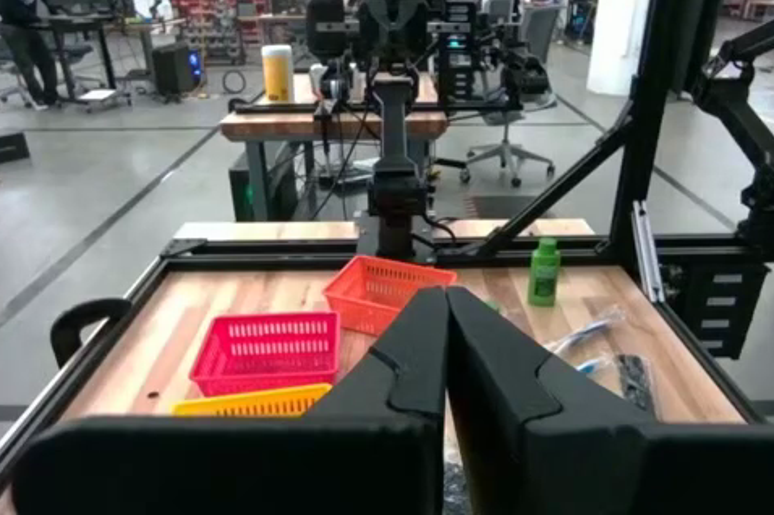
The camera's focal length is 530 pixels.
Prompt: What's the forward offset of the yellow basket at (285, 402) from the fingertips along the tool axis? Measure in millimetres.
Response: about 325 millimetres

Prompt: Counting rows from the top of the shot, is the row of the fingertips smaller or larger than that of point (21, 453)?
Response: smaller

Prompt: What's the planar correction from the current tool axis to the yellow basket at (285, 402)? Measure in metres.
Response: 0.118 metres left and 0.277 metres down

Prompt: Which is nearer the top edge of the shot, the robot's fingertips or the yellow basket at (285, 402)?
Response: the robot's fingertips

